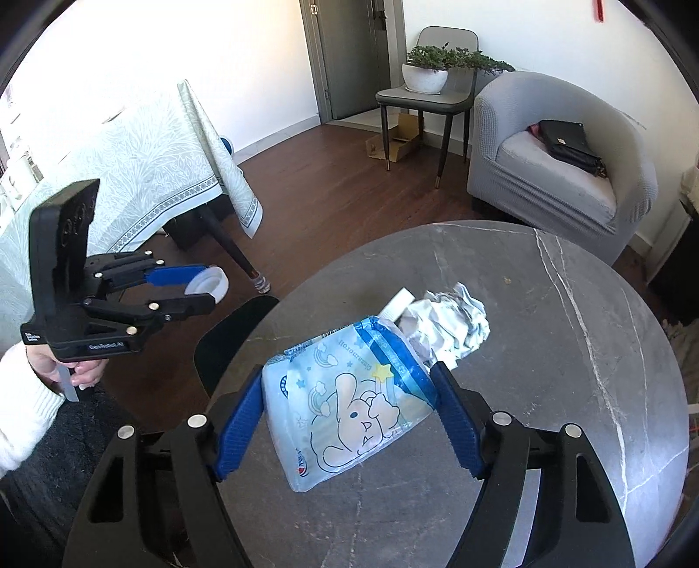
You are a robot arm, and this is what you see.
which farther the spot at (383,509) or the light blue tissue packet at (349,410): The spot at (383,509)
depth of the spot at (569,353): 15.5 cm
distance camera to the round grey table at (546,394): 14.2 cm
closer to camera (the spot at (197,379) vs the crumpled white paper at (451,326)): The crumpled white paper at (451,326)
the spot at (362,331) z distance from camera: 11.8 cm
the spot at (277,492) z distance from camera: 12.9 cm
